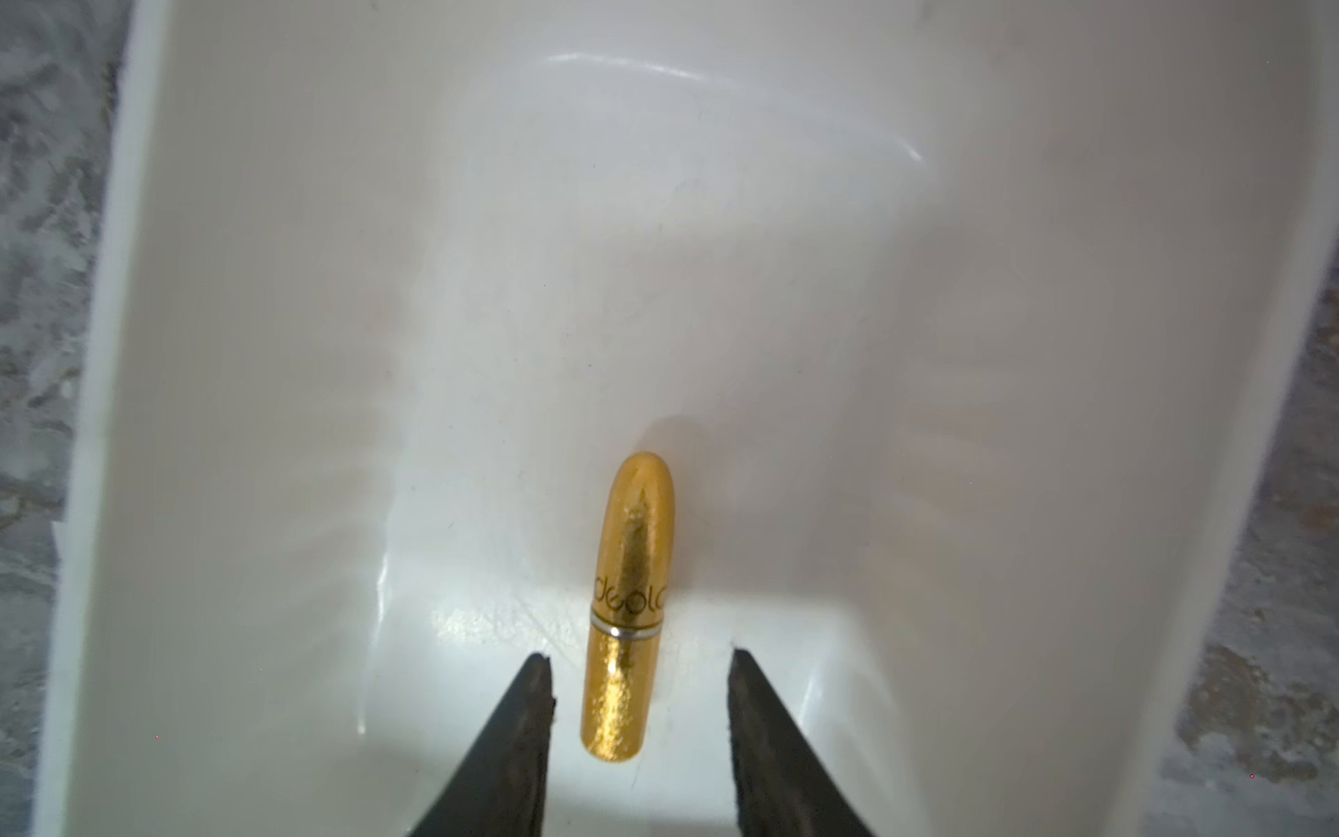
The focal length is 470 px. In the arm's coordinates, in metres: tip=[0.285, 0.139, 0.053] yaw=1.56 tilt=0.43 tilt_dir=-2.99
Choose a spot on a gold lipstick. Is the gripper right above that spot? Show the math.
Gold lipstick: pixel (621, 649)
Spot straight below the gripper: (655, 625)
Offset right in the picture ≈ -0.008 m
Offset up in the picture ≈ -0.005 m
Picture right, in the arm's axes = (cos(yaw), sin(yaw)) = (cos(1.56), sin(1.56)) = (0.011, 1.000)
Picture up, in the arm's axes = (-sin(yaw), cos(yaw)) = (-1.000, 0.011)
Move = offset right * picture right + offset up * picture up = -0.008 * (0.011, 1.000) + (-0.005) * (-1.000, 0.011) = (0.005, -0.008) m
Goal = tip + move = (0.285, 0.139) + (0.005, -0.008) = (0.290, 0.131) m
Distance to move = sqrt(0.005^2 + (-0.008)^2) = 0.009 m
Lined up (within 0.02 m)? 0.009 < 0.02, so yes
